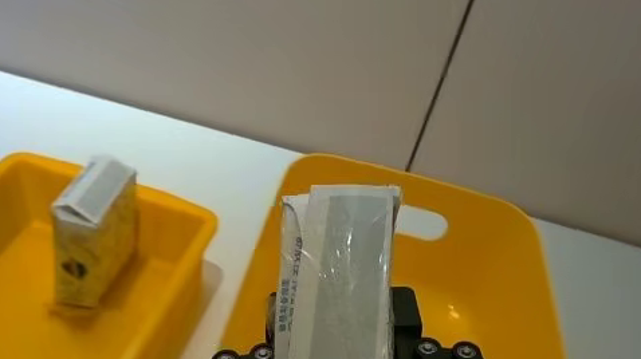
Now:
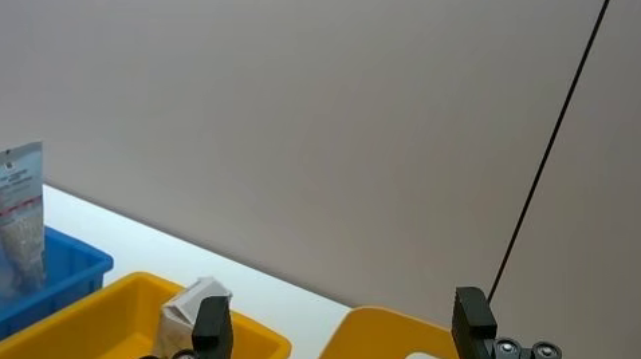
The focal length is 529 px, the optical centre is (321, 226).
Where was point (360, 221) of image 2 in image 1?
[277, 48]
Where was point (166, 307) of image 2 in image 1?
[57, 207]
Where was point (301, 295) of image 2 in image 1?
[221, 140]
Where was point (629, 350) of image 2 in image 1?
[569, 163]
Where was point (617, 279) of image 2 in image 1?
[564, 92]
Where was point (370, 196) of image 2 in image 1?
[287, 16]
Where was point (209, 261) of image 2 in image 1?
[110, 114]
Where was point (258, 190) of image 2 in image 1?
[147, 20]
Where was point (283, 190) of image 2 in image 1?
[179, 17]
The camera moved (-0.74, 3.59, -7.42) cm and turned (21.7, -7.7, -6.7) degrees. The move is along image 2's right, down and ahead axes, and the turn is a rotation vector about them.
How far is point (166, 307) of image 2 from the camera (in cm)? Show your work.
In image 1: (57, 207)
Lens distortion: small
With the camera's turn undone = (57, 207) rotated by (-21.7, 7.7, 6.7) degrees = (123, 382)
Disparity in y = 382 - 307 = 75 px
Pixels from centre = 382 - 226 = 156 px
Depth = (focal length × move down - pixels from centre × move ahead) / disparity = (529 × 3.59 - 156 × (-7.42)) / 75 = (1899.11 - (-1157.52)) / 75 = 3056.63 / 75 = 40.8 cm
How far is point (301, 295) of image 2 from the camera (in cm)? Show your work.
In image 1: (221, 140)
Lens distortion: small
With the camera's turn undone = (221, 140) rotated by (-21.7, 7.7, 6.7) degrees = (292, 336)
Disparity in y = 336 - 295 = 41 px
Pixels from centre = 336 - 226 = 110 px
Depth = (focal length × move down - pixels from centre × move ahead) / disparity = (529 × 3.59 - 110 × (-7.42)) / 41 = (1899.11 - (-816.2)) / 41 = 2715.31 / 41 = 66.2 cm
